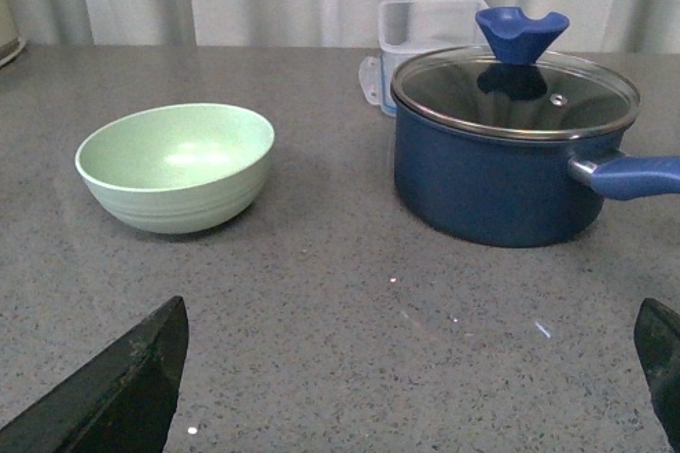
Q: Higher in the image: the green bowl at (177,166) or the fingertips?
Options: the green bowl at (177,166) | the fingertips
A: the green bowl at (177,166)
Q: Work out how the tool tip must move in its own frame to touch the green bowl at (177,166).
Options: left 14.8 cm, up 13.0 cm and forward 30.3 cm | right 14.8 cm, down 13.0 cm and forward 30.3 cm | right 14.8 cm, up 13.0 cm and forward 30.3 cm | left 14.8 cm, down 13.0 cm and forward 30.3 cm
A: left 14.8 cm, down 13.0 cm and forward 30.3 cm
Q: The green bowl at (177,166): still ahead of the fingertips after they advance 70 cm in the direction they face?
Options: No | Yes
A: No
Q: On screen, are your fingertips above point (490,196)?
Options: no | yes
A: no
